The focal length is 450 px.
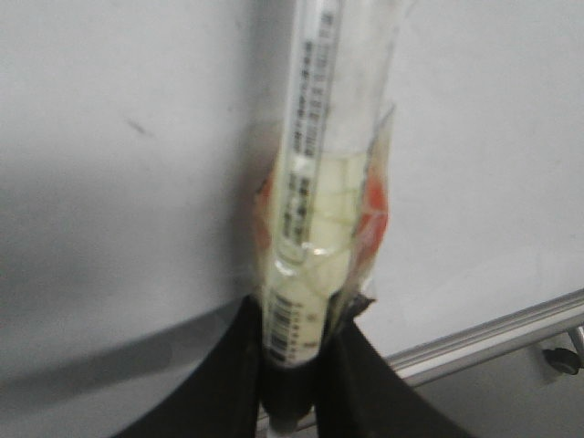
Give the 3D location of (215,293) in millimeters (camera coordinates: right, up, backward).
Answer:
(-18, -22, -108)

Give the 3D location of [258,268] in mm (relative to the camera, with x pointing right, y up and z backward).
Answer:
(-8, -15, -100)

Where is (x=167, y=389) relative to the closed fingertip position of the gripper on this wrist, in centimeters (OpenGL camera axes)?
(-3.3, -1.7, -0.5)

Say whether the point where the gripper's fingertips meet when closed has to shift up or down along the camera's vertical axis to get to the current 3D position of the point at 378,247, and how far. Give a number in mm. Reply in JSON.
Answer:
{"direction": "up", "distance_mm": 23}

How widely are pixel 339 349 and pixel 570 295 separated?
143mm

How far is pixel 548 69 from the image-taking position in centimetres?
10.6

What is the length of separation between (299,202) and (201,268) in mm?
37

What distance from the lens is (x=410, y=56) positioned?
91mm

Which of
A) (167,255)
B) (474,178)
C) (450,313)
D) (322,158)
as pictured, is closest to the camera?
(322,158)

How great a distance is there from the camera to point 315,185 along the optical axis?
74 mm

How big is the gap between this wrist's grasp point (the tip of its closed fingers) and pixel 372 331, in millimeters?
40

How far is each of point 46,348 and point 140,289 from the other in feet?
0.081

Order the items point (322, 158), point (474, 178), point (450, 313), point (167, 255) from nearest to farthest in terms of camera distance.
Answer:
point (322, 158) → point (167, 255) → point (474, 178) → point (450, 313)

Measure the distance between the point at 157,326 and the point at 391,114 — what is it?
0.073 m

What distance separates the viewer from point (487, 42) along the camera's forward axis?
0.314ft

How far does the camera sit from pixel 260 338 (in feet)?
0.297

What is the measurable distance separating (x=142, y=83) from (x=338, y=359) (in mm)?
60

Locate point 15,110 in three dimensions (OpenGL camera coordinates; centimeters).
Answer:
(-4.4, 1.4, -7.2)

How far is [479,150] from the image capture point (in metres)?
0.113

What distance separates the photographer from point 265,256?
0.088 meters

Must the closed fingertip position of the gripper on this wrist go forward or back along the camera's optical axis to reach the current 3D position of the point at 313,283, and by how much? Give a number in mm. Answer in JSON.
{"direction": "back", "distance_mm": 36}

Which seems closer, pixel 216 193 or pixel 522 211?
pixel 216 193

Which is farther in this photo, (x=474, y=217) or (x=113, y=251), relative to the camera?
(x=474, y=217)

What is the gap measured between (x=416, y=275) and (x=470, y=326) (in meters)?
0.047

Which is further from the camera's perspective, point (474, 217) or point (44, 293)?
point (474, 217)

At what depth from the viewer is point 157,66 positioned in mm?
75

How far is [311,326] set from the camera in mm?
85
